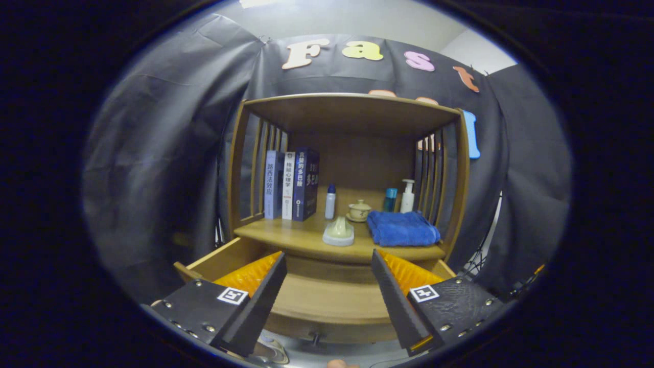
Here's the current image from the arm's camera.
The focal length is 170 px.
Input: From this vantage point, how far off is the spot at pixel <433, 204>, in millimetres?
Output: 417mm
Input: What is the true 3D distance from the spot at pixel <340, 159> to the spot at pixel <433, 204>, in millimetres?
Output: 399mm
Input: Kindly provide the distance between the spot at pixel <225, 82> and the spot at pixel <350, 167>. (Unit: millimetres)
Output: 812mm
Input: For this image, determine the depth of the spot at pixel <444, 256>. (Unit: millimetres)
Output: 297mm
